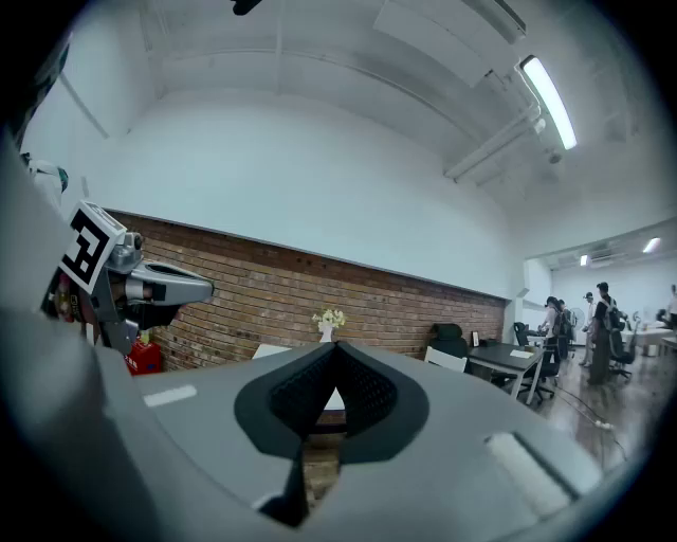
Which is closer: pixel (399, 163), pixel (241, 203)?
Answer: Pretty sure it's pixel (241, 203).
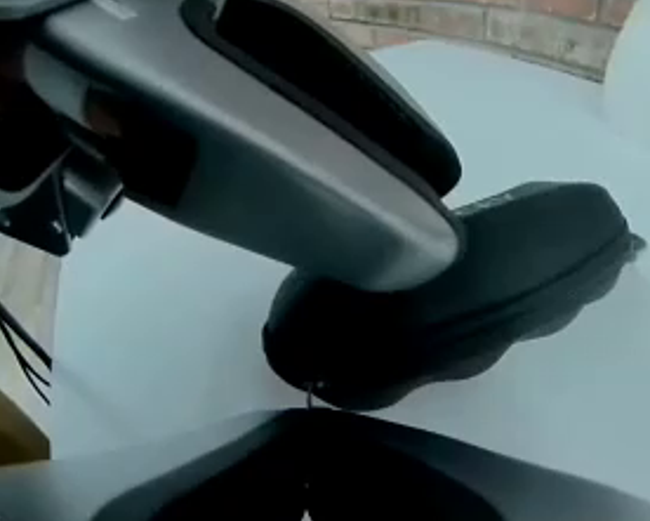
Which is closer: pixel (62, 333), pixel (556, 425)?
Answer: Pretty sure it's pixel (556, 425).
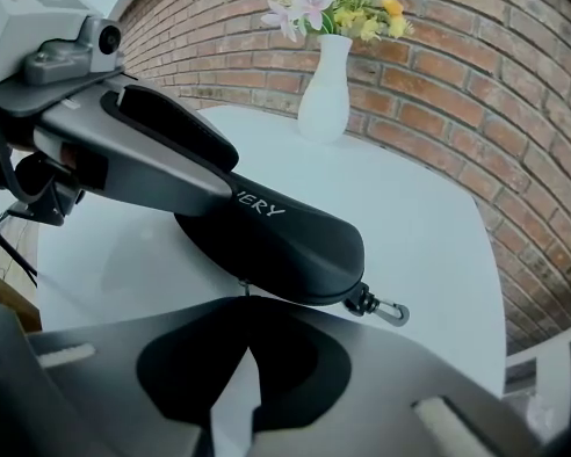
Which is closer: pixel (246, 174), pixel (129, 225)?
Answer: Pretty sure it's pixel (129, 225).
